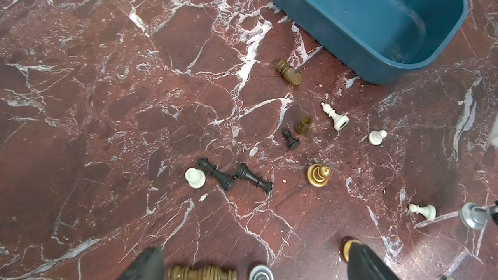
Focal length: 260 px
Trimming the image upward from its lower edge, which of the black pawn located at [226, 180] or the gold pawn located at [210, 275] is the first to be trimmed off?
the gold pawn

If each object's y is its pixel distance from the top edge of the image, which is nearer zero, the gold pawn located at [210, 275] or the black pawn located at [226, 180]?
the black pawn

